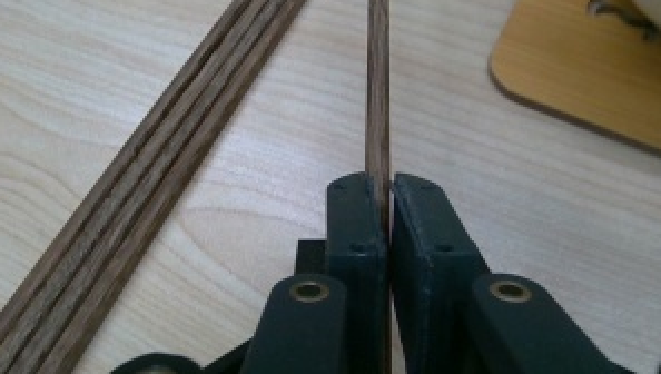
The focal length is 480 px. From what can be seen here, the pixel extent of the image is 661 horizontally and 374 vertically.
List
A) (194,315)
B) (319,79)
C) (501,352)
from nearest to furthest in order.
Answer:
(501,352) → (194,315) → (319,79)

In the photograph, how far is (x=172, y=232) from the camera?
0.484 ft

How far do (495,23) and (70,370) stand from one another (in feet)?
0.556

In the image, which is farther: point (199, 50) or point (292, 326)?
point (199, 50)

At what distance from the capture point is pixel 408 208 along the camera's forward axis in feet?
0.309

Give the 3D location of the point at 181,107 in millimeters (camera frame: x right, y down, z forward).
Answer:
(-49, -26, 158)

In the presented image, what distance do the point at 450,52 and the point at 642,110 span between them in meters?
0.060

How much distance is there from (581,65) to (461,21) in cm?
4.1

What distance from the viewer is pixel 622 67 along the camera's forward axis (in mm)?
148

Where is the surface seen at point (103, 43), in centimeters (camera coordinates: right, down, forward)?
(-8.3, -5.3, 17.7)

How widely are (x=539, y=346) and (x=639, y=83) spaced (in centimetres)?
12.1

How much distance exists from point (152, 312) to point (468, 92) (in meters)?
0.117

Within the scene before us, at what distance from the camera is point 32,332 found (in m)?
0.136

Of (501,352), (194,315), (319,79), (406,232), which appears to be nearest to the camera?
(501,352)

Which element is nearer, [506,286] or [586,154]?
[506,286]

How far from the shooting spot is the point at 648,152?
14.1cm

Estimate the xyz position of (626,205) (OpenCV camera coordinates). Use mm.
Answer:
(84, 5, 136)

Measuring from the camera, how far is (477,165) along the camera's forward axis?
0.145 metres

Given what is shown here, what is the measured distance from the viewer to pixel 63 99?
6.68 inches

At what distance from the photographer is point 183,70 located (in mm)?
164

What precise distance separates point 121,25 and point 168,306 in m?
0.107

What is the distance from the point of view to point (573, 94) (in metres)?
0.146
